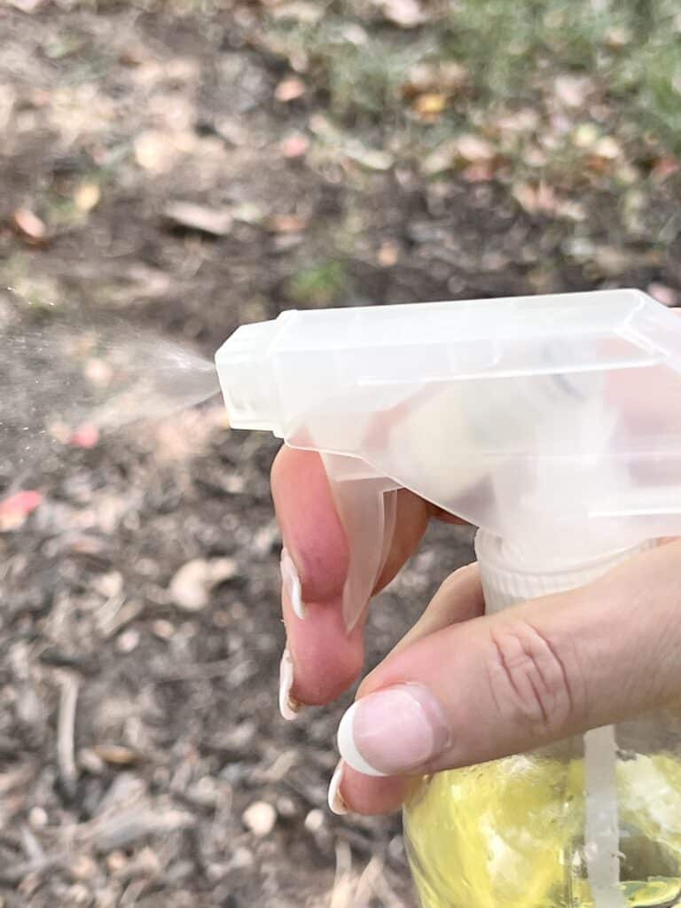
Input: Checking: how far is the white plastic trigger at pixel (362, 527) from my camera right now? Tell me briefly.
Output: The depth is 27.1 cm.
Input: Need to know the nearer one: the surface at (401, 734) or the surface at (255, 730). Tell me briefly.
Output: The surface at (401, 734) is closer.
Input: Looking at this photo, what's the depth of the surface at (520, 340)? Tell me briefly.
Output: It's roughly 21.0 cm from the lens.
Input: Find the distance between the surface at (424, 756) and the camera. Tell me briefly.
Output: I'd estimate 22.7 cm.
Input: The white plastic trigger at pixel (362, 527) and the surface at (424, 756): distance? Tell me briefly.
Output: approx 5.4 cm
